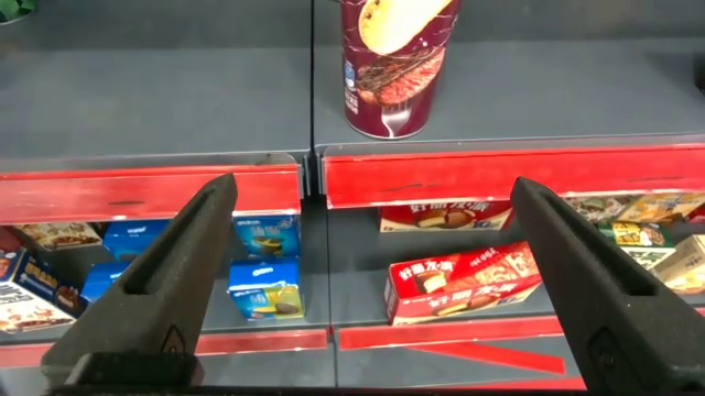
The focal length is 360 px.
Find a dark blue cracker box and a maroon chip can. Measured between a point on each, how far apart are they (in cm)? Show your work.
Dark blue cracker box: pixel (262, 282), depth ≈ 47.1 cm
Maroon chip can: pixel (398, 31), depth ≈ 19.5 cm
Difference in the image plane ≈ 24.6 cm
Depth difference = 47.1 - 19.5 = 27.6 cm
Distance = sqrt(difference in the image plane^2 + depth difference^2) = sqrt(24.6^2 + 27.6^2) = 37.0 cm
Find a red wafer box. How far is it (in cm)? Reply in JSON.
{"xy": [442, 286], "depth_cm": 49.3}
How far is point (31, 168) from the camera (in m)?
0.25
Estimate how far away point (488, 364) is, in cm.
80.9
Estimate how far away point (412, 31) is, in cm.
19.5
